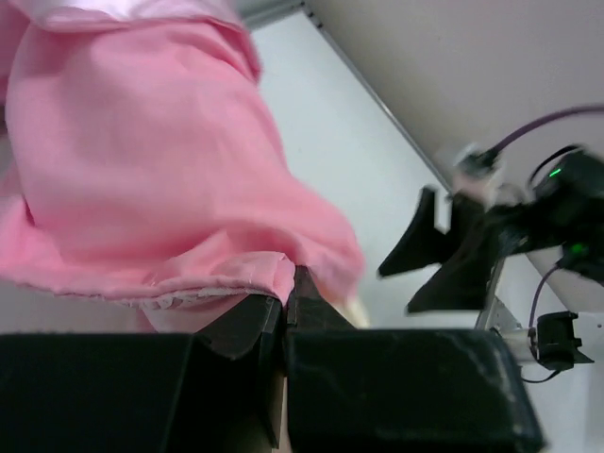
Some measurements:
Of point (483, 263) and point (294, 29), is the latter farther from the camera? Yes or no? yes
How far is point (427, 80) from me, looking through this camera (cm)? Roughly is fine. 73cm
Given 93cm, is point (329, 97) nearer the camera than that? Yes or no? yes
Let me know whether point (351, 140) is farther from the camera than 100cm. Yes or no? no
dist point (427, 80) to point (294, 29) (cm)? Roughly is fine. 28cm
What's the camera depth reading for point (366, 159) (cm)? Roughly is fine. 67cm
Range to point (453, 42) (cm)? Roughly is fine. 66cm
